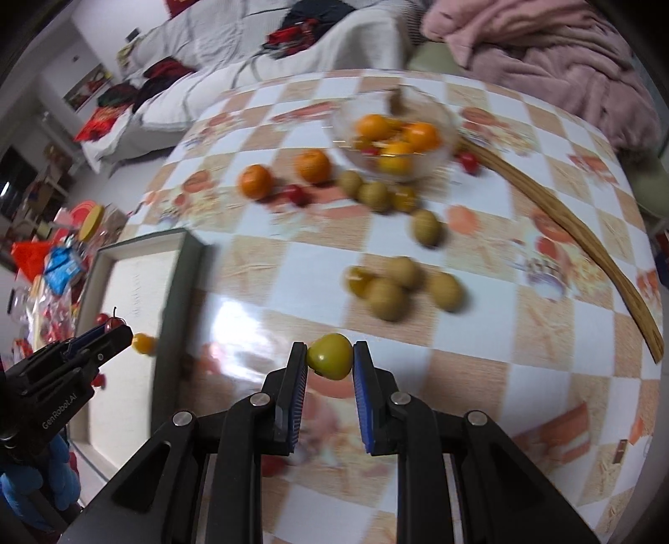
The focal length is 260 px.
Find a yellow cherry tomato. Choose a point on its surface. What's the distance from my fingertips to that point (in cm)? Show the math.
Where the fingertips would meet: at (330, 356), depth ≈ 12.9 cm
Yellow cherry tomato: at (330, 356), depth ≈ 11.1 cm
Forward = object depth - fingertip depth = 11.1 - 12.9 = -1.8 cm
Right of the fingertips ≈ 0.0 cm
Down from the fingertips ≈ -0.5 cm
Total distance = √(forward² + right² + down²) = √((-1.8)² + 0.0² + (-0.5)²) = 1.9 cm
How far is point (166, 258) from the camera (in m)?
0.256
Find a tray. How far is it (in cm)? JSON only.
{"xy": [190, 268], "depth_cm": 22.7}
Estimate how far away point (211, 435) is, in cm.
6.5
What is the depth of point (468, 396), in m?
0.147
